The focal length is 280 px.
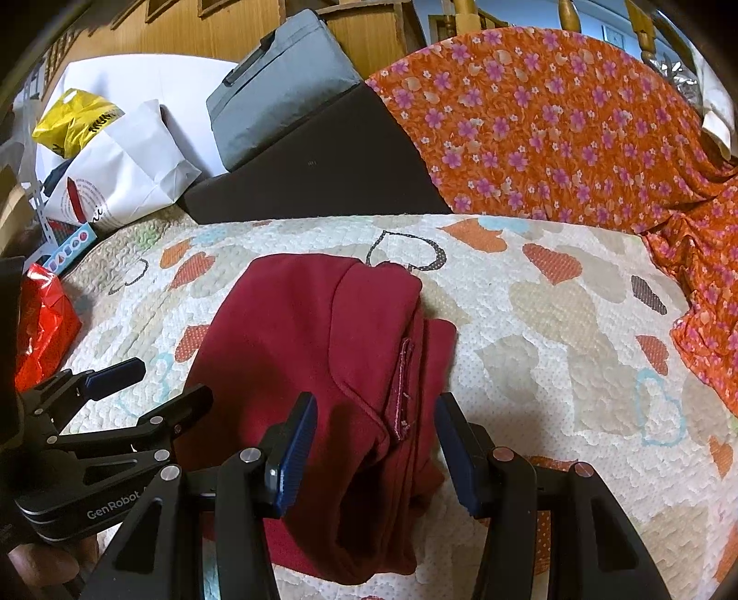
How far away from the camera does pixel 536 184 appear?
1.262ft

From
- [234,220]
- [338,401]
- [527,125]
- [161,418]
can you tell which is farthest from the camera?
[234,220]

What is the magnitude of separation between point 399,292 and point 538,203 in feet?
1.277

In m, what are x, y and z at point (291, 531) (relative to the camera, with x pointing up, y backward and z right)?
(-0.092, -0.100, -0.036)

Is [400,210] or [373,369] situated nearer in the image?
[373,369]

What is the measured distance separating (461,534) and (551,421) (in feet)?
0.390

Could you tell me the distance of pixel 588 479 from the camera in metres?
0.054

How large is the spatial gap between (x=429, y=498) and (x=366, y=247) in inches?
12.70

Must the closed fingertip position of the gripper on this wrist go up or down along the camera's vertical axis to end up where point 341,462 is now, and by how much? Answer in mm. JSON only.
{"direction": "down", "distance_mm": 29}

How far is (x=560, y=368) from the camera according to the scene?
0.224 m

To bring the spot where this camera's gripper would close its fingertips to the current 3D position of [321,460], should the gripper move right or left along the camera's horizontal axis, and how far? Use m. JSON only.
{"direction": "left", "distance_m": 0.026}

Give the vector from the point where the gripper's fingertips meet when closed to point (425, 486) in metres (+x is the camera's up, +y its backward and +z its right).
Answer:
(-0.060, -0.022, 0.032)

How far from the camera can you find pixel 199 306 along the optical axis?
13.71 inches

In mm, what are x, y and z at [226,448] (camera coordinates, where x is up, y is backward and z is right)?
(-75, -148, -89)

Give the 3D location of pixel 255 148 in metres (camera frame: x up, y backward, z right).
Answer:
(0.368, -0.466, -0.239)

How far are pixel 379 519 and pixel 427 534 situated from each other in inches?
2.18

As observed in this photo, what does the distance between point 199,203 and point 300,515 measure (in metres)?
0.734

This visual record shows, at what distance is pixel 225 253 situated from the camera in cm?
43.2

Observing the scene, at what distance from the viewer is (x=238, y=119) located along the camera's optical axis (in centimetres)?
43.3

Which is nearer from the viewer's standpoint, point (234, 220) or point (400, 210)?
point (400, 210)

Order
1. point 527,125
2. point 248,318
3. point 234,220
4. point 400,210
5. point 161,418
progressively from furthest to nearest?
point 234,220 → point 400,210 → point 527,125 → point 248,318 → point 161,418

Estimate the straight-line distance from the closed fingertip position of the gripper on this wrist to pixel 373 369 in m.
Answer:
0.041

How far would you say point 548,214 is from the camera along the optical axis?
41.2 cm

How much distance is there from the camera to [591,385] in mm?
206

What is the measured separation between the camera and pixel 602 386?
20.2 centimetres

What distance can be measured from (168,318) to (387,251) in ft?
1.093

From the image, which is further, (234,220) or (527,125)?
(234,220)
